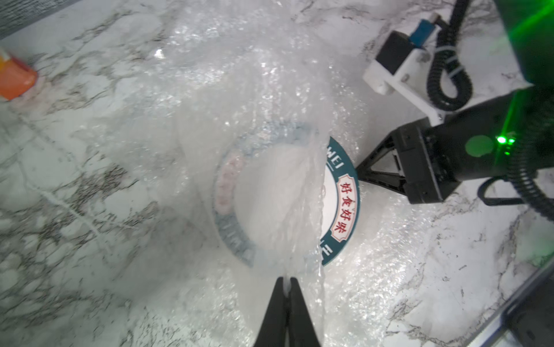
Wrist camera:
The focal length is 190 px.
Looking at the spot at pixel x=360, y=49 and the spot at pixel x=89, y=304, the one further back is the spot at pixel x=360, y=49.
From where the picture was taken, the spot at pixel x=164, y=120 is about 268 mm away.
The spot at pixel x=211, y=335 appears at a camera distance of 219 mm.
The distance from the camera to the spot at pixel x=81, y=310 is 222 mm.
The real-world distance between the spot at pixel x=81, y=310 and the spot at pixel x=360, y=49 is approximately 484 mm.
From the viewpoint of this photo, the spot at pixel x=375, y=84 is 195 mm away.
